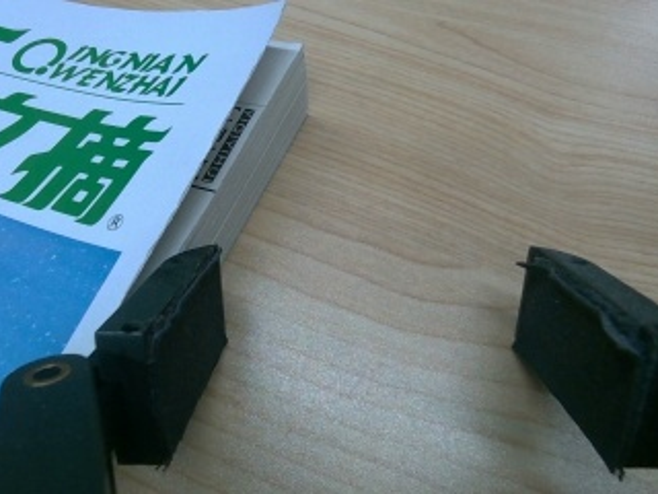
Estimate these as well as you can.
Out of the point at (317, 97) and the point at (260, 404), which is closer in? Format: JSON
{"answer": "point at (260, 404)"}

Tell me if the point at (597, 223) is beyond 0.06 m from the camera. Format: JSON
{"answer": true}

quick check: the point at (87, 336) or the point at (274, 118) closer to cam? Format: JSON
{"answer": "point at (87, 336)"}

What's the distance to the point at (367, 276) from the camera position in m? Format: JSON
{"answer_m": 0.11}

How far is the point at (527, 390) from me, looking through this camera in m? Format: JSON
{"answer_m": 0.10}

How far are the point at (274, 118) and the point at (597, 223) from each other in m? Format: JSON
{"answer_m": 0.09}

